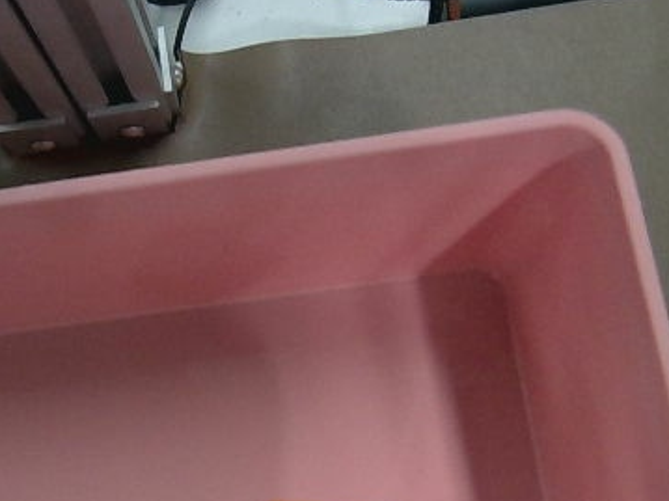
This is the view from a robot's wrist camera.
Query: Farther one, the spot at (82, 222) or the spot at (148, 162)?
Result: spot at (148, 162)
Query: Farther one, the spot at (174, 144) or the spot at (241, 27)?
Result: spot at (241, 27)
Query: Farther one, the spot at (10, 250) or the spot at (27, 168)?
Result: spot at (27, 168)
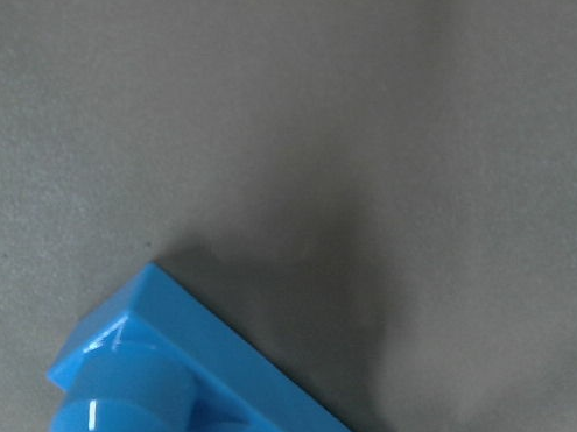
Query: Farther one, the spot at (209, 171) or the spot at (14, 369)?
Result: spot at (14, 369)
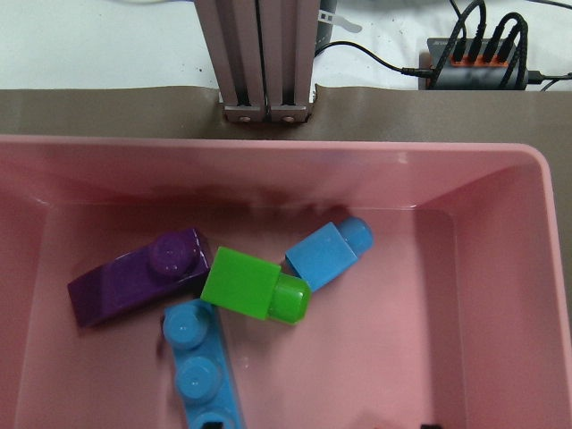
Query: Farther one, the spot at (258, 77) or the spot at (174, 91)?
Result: spot at (174, 91)
